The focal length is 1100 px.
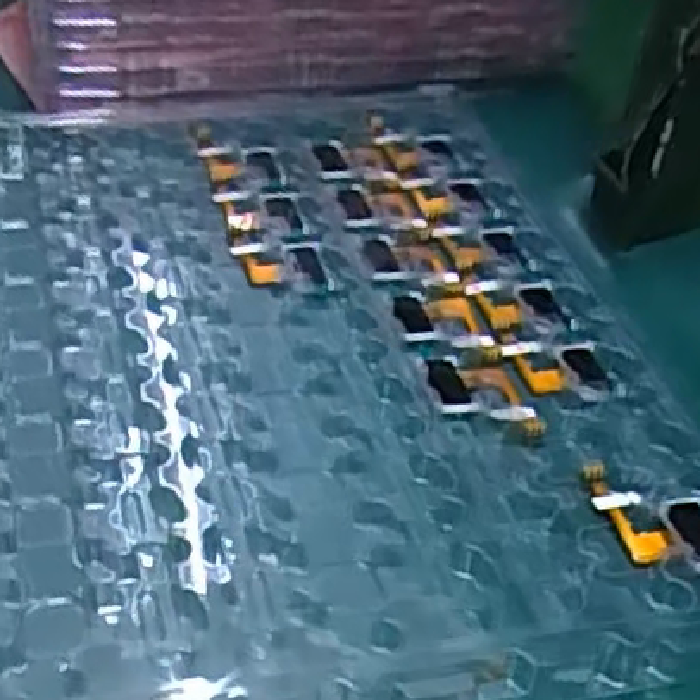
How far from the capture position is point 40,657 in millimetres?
314

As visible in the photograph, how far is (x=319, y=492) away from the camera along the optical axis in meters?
0.386

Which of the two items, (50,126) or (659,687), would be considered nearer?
(659,687)

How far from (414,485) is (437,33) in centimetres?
32.8

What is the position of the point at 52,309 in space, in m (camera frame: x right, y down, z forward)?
(-0.123, -0.016, 0.450)

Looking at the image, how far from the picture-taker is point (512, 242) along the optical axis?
52.3 centimetres

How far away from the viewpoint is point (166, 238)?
0.495 meters

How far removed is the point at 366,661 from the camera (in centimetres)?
32.1

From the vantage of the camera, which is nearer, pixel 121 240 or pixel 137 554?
pixel 137 554

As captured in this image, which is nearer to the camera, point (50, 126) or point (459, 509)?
point (459, 509)

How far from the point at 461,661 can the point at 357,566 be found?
0.171 feet

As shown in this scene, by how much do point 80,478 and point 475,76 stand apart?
379mm

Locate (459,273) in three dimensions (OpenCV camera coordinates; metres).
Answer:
(0.048, -0.033, 0.504)

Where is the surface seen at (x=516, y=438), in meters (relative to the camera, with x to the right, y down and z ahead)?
(0.062, 0.034, 0.417)

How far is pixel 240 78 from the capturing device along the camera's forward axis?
0.605m

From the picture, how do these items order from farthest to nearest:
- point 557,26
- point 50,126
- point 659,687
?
point 557,26 > point 50,126 > point 659,687

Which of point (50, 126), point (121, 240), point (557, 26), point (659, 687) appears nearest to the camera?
point (659, 687)

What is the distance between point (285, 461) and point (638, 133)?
220 mm

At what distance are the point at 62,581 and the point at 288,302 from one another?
0.577 feet

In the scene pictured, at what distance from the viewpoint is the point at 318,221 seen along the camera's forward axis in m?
0.520

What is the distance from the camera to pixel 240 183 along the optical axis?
542mm

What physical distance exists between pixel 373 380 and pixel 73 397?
11.6 centimetres

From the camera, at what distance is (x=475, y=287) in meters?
0.495
